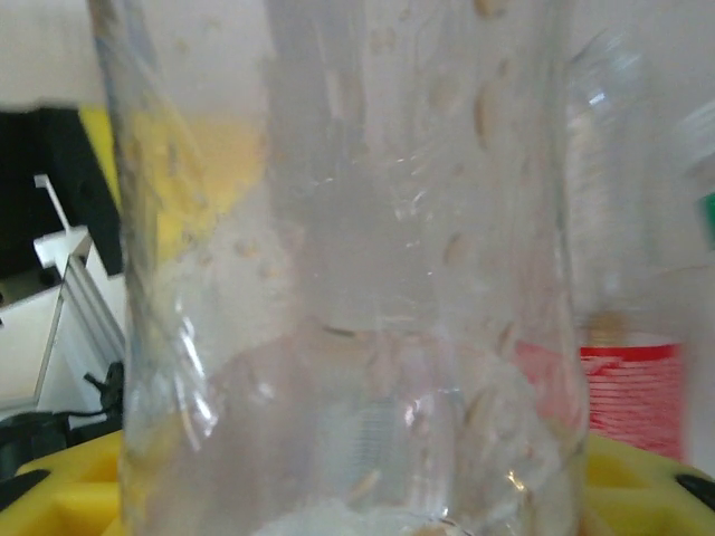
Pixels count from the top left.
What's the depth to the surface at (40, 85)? 50.0 centimeters
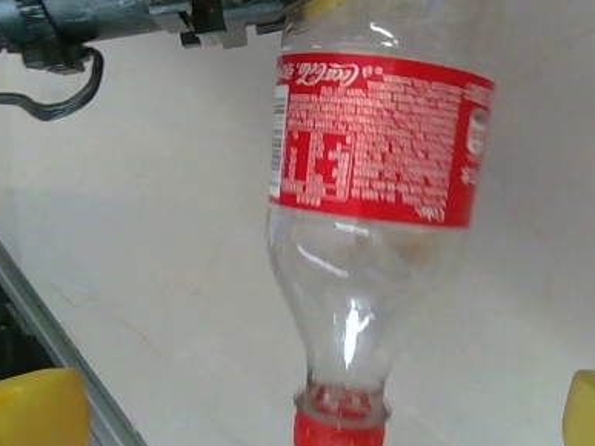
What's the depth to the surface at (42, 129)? 51.4 centimeters
